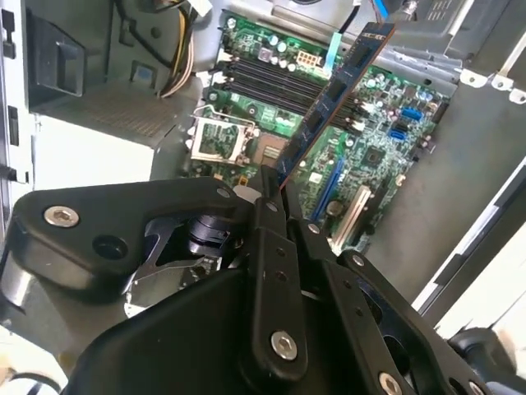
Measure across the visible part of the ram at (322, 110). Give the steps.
Real span: about 7.6 cm
Edge pixels: (278, 174), (383, 24)
Span in pixels = sqrt((383 - 278)^2 + (174 - 24)^2) = 183 px
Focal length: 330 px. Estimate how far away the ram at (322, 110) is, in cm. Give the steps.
Depth = focal length * real span / span in pixels = 330 * 7.6 / 183 = 13.7 cm
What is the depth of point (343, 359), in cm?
7.0
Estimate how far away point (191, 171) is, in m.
0.383
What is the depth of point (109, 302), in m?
0.069
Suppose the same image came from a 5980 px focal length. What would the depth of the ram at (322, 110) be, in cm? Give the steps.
Depth = focal length * real span / span in pixels = 5980 * 7.6 / 183 = 248.3 cm
